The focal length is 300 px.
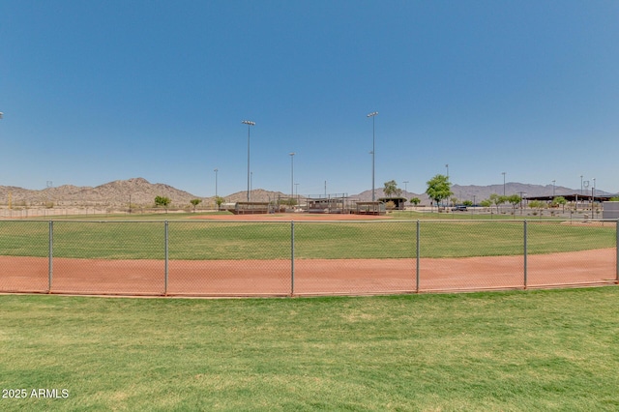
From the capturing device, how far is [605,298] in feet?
23.9

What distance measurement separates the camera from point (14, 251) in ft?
50.3

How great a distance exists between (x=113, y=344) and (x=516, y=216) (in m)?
65.1

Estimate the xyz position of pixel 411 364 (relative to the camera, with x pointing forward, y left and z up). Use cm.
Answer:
(419, -142, -220)

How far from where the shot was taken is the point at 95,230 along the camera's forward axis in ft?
91.5

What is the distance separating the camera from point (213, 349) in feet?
15.3

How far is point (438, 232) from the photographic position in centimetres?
2658

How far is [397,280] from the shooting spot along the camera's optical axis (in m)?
9.37

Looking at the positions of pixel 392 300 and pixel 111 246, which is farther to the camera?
pixel 111 246

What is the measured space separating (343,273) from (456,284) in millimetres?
3552

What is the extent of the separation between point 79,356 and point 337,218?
4884cm

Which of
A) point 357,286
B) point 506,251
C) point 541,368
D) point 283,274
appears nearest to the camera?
point 541,368

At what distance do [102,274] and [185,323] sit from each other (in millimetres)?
6673

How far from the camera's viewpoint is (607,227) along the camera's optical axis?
31047 millimetres

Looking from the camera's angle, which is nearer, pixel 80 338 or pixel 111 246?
pixel 80 338

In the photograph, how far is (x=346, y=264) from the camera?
1212 centimetres

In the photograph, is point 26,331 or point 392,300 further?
point 392,300

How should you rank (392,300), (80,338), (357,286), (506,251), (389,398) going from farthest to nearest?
(506,251), (357,286), (392,300), (80,338), (389,398)

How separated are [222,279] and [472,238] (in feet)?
63.9

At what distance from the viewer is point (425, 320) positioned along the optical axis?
5.92 meters

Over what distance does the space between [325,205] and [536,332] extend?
66811 mm

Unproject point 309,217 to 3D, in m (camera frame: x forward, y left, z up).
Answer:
(53.56, -0.09, -1.98)

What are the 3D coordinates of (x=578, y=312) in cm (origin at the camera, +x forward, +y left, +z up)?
(627, -561, -223)
